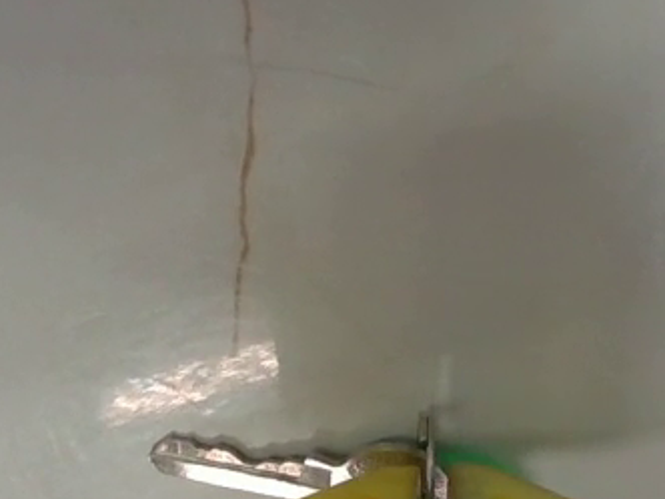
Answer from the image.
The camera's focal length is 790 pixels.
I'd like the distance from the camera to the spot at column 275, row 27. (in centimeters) 7.9cm
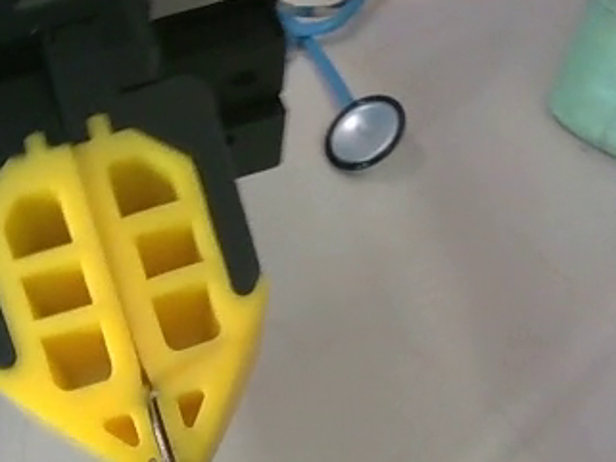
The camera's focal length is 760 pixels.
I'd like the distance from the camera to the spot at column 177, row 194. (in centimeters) 13.0cm
